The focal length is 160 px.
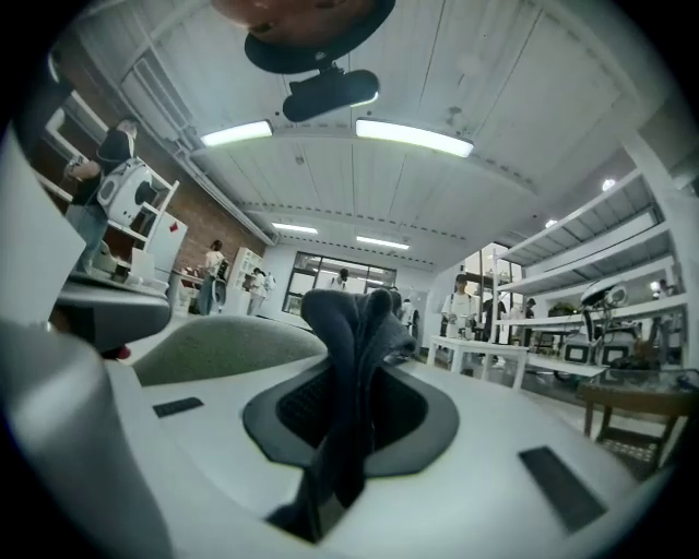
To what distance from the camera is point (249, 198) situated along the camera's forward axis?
3378 millimetres

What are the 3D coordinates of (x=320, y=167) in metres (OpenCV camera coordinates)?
(-0.536, -1.694, 2.319)

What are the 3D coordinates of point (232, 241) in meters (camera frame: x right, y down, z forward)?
(-3.258, -0.877, 3.775)

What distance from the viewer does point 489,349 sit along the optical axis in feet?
3.428

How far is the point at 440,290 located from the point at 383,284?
177.7 cm

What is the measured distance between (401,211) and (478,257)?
4.399 metres

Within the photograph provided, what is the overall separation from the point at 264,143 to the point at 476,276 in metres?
6.858

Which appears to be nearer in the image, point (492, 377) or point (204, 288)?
point (492, 377)

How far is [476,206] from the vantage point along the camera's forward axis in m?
2.299

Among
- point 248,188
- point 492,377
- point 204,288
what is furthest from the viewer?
point 248,188

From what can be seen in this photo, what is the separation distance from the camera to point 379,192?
2.657m

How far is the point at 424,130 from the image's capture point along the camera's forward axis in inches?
45.68

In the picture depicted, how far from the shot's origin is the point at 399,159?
192.5 centimetres

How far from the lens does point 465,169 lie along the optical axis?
5.635 feet

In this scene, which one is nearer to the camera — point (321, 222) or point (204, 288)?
point (204, 288)

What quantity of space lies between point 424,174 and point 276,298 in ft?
15.991

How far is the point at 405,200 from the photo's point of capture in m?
2.675

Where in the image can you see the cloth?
[353,359]
